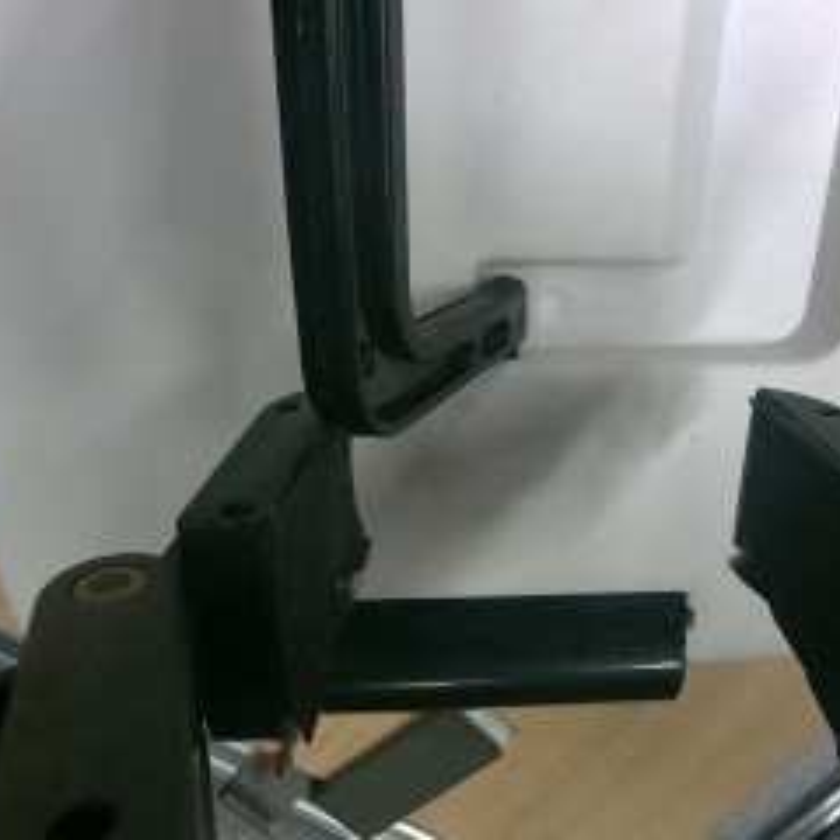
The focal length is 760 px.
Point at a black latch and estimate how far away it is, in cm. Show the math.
Position in the image: (509, 649)
Endpoints: (507, 596), (510, 704)
Apparent size = √((510 - 507)² + (704 - 596)²) = 108 px
Physical size ≈ 2.0 cm
Distance from the camera = focal length × physical size / apparent size = 760 × 2.0 / 108 = 14.1 cm
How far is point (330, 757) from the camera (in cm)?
18.6
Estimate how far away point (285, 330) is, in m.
0.122
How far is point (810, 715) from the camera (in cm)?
19.1
